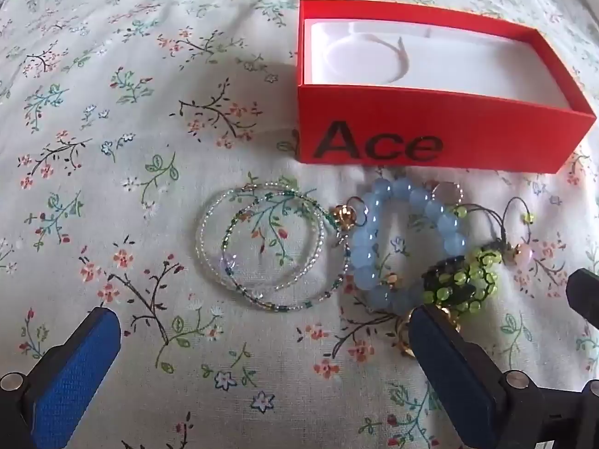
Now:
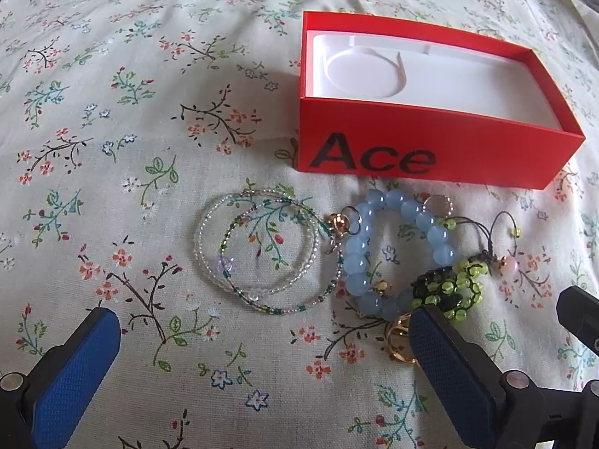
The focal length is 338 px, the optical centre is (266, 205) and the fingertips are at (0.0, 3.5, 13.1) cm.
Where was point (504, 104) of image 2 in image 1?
[511, 86]
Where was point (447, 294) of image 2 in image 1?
[460, 286]
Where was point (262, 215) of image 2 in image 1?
[265, 209]
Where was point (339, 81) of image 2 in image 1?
[340, 68]
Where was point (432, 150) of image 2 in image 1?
[438, 135]
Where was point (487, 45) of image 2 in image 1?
[491, 26]
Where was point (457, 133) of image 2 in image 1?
[463, 116]
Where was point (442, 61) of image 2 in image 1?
[446, 44]
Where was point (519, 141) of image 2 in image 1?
[527, 123]
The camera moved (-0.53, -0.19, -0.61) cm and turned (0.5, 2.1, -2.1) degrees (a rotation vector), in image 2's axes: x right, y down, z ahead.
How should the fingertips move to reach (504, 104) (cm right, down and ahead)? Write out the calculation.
Same point in image 1: (511, 86)
Lens distortion: too large to triangulate
Estimated depth ≈ 17.3 cm
Right of the camera ≈ 15.6 cm
Down from the camera ≈ -6.6 cm
From the fingertips = (right, down, depth) − fingertips = (15.6, -6.6, 17.3) − (0.0, 3.5, 13.1) = (15.6, -10.1, 4.2) cm
Would closing now pinch that exact spot? no
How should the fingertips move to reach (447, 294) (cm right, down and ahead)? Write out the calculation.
Same point in image 1: (460, 286)
Lens distortion: too large to triangulate
Estimated depth ≈ 14.0 cm
Right of the camera ≈ 8.6 cm
Down from the camera ≈ 4.2 cm
From the fingertips = (right, down, depth) − fingertips = (8.6, 4.2, 14.0) − (0.0, 3.5, 13.1) = (8.6, 0.7, 0.9) cm
Would closing now pinch that exact spot? no
